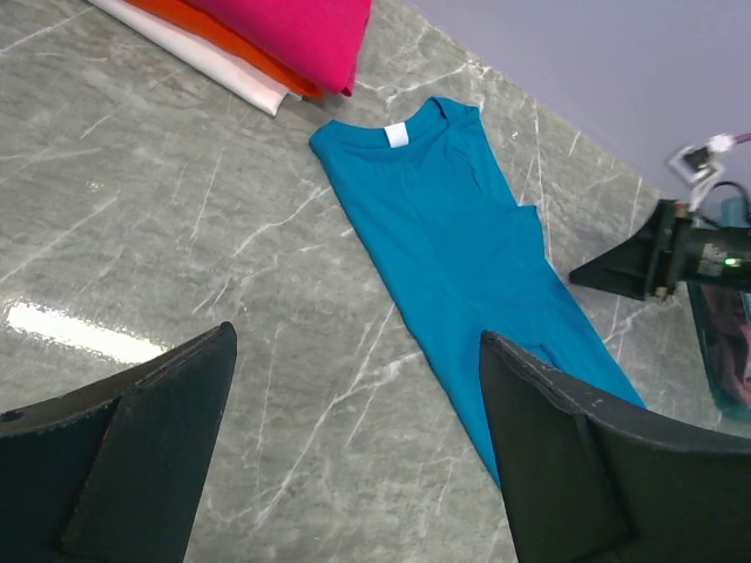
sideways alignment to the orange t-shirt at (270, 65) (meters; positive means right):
-0.09
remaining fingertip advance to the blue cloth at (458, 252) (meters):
0.25
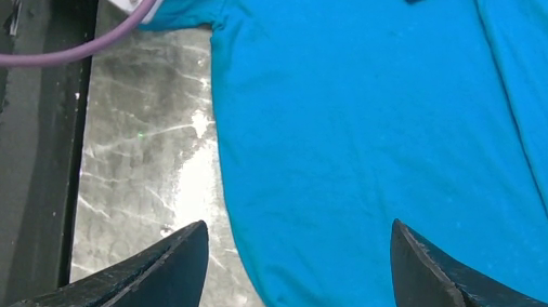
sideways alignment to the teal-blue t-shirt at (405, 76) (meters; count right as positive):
0.09
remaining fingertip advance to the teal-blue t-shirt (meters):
0.23
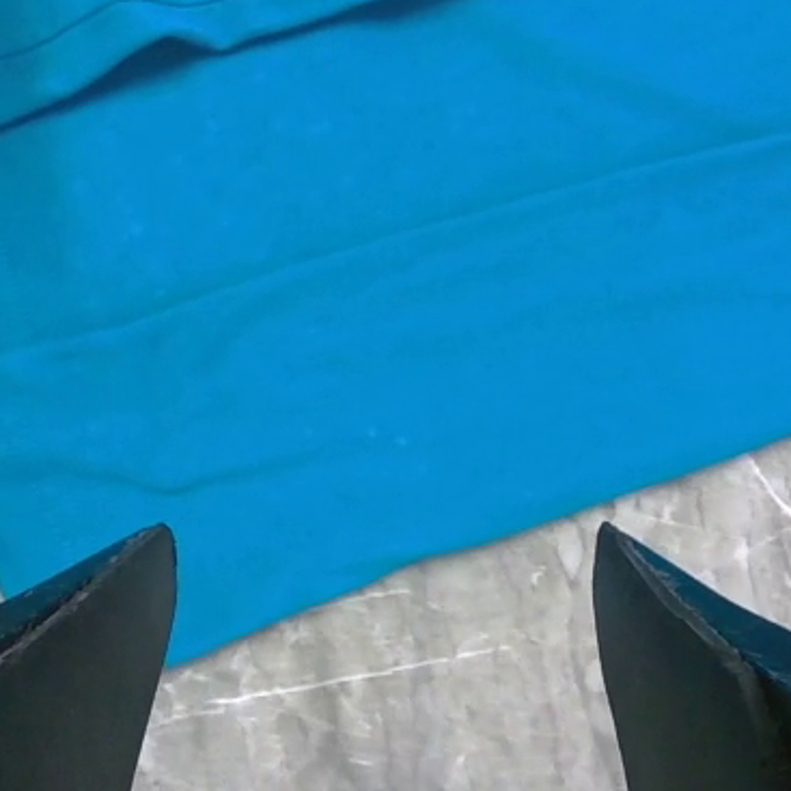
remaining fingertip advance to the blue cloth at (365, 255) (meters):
0.12
